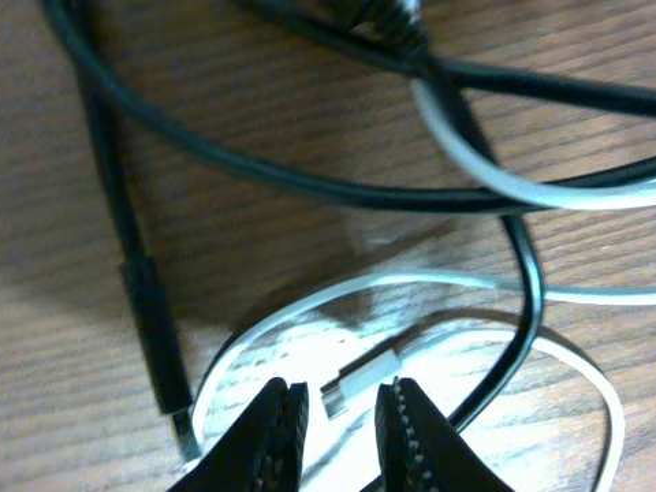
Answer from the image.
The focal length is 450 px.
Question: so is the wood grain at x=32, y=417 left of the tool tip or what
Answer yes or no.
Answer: yes

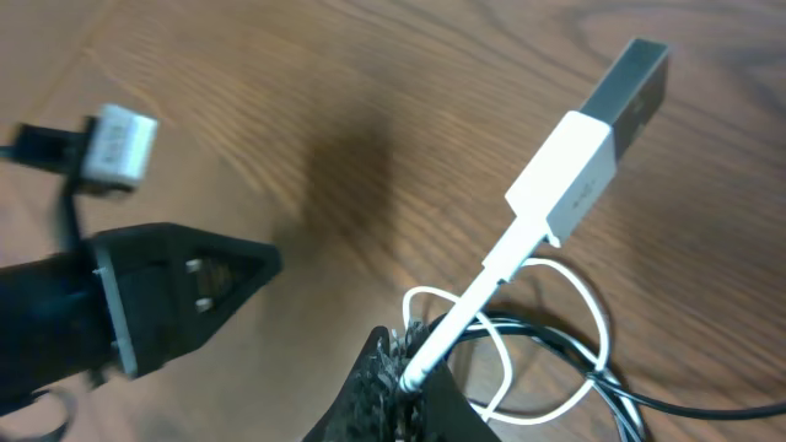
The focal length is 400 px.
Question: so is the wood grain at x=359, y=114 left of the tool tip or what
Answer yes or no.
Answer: yes

